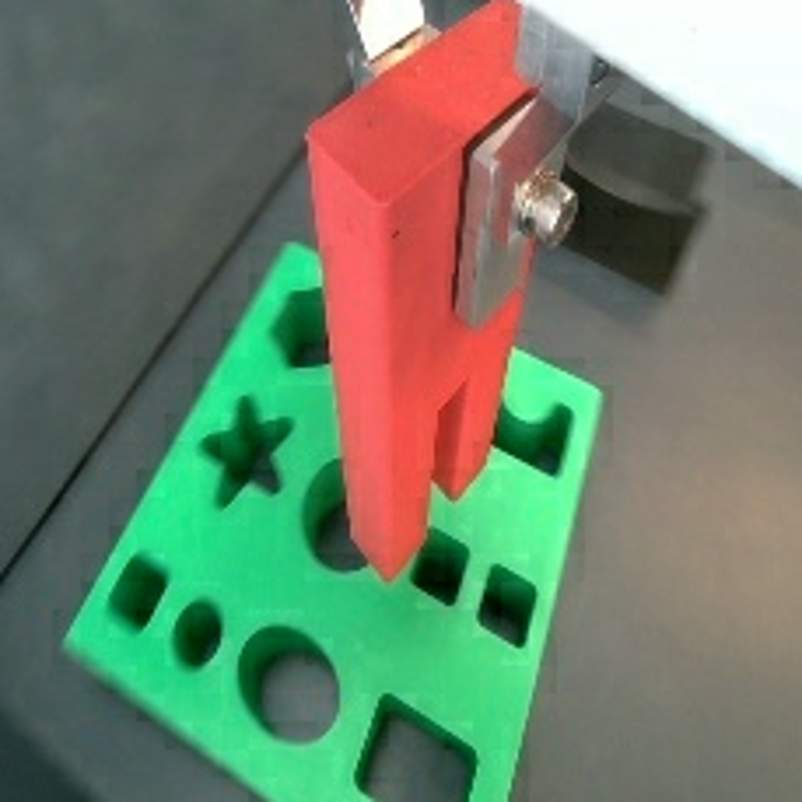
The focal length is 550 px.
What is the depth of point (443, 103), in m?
0.123
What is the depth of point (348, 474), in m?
0.201
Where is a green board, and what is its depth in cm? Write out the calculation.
Position in the image: (236, 562)
Opposite edges: (164, 466), (540, 645)
Size in pixels = √((540 − 164)² + (645 − 466)²) = 416 px
Real size ≈ 22.7 cm
Distance = focal length × real size ÷ size in pixels = 550 × 22.7 ÷ 416 = 30.0 cm
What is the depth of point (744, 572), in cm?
34.7
